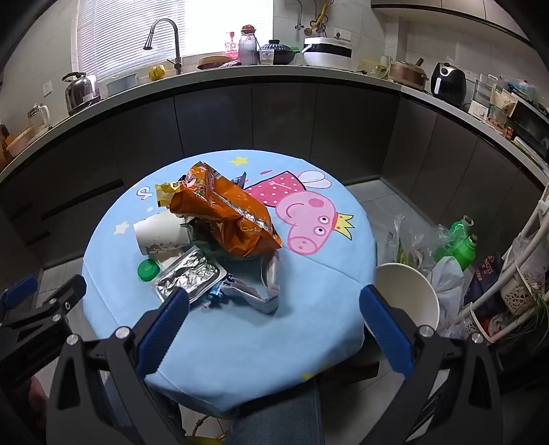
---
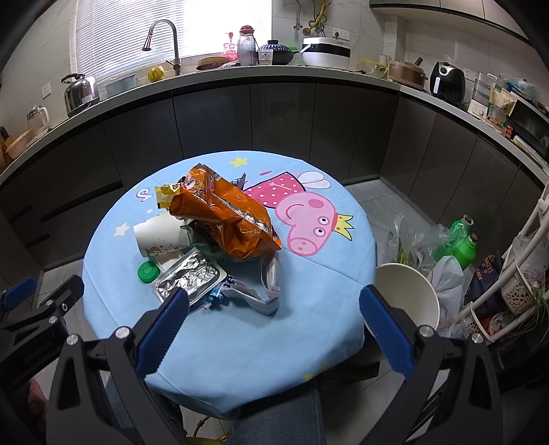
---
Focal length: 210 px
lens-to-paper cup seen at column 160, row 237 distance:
27.2 cm
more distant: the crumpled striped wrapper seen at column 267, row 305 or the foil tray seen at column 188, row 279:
The foil tray
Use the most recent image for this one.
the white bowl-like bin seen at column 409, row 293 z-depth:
41.6 cm
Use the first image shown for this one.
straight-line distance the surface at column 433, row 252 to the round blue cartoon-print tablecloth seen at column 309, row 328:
86.6 cm
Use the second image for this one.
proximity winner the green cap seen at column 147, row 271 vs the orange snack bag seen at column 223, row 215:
The orange snack bag
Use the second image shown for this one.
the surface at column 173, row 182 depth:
45.2 cm
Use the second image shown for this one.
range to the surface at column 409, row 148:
114.5 cm
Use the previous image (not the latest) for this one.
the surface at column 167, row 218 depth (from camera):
28.5 cm
